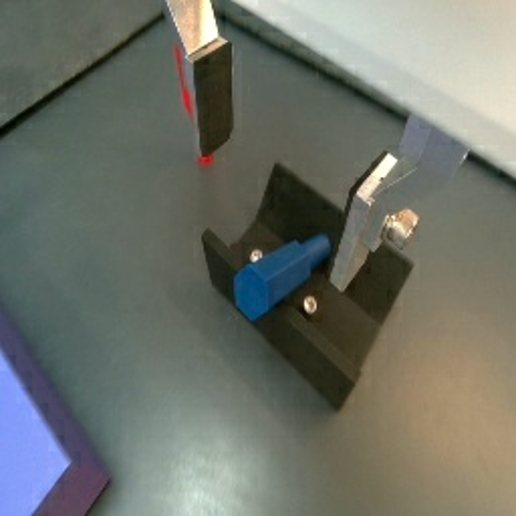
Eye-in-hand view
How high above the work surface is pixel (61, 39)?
30 mm.
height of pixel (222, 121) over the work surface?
117 mm.
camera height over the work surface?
223 mm.
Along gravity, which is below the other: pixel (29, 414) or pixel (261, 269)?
Pixel (29, 414).
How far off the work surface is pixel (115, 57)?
0 mm.
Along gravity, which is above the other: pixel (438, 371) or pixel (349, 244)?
Pixel (349, 244).
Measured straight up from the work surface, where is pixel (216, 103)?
127 mm.
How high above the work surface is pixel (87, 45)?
18 mm.
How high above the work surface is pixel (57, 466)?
55 mm.
